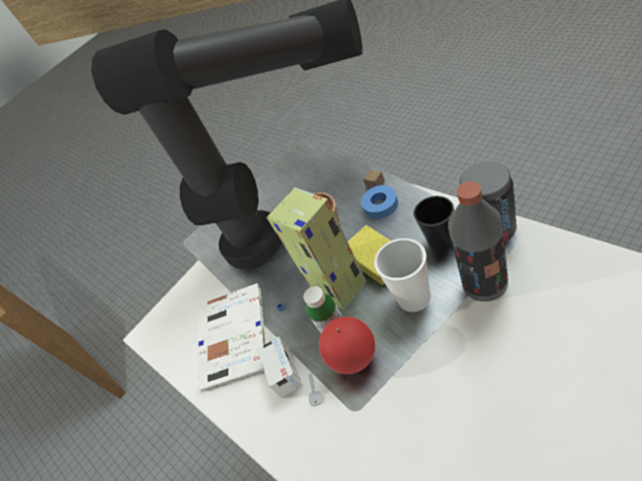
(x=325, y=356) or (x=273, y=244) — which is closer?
(x=325, y=356)

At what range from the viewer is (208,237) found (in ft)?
3.56

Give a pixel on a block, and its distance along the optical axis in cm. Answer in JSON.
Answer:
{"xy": [373, 178], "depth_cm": 98.6}

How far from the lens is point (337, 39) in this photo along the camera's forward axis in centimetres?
86.0

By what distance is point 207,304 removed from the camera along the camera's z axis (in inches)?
37.32

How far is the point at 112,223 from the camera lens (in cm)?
270.6

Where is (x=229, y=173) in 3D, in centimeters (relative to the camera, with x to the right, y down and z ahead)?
(-15.7, -11.4, 86.7)

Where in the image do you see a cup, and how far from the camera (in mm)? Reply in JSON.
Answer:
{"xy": [434, 214], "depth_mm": 862}

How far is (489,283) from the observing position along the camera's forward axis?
0.73 m

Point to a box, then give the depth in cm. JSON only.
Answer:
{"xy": [318, 245], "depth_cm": 74.1}

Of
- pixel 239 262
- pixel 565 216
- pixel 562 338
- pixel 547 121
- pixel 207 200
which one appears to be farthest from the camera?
pixel 547 121

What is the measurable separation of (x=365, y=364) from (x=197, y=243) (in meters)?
0.51

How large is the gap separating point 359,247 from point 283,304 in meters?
0.17

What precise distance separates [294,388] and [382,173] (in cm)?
47.0

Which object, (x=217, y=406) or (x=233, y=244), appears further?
(x=233, y=244)

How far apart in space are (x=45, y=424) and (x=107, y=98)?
1.74m

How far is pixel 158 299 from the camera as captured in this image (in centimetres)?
222.0

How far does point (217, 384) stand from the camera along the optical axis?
833 mm

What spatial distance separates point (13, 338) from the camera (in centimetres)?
238.4

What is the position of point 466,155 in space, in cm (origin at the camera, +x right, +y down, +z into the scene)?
(61.7, -35.8, 214.1)
